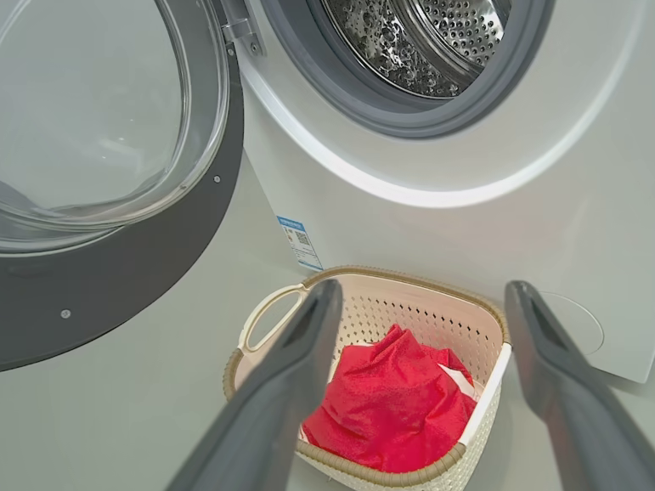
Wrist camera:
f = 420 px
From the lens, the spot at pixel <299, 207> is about 637 mm away.
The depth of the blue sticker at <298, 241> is 703 mm.
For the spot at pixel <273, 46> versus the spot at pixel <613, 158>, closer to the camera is the spot at pixel <613, 158>.
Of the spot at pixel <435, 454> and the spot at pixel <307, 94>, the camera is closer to the spot at pixel <435, 454>.
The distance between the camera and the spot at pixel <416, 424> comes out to 392 mm.
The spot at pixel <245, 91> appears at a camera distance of 561 mm.
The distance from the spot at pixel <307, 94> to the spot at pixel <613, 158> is 341 mm.
